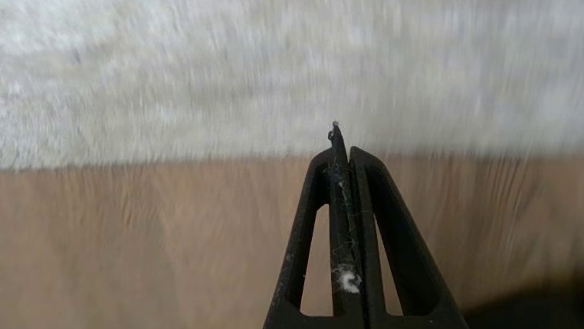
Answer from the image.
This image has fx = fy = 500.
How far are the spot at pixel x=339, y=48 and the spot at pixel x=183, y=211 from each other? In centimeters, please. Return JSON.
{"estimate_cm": 23.5}
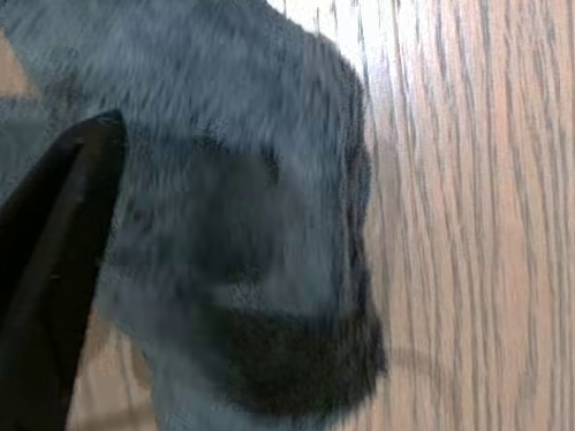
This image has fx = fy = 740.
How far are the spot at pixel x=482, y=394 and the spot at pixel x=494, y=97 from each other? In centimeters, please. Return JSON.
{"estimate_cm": 10.9}
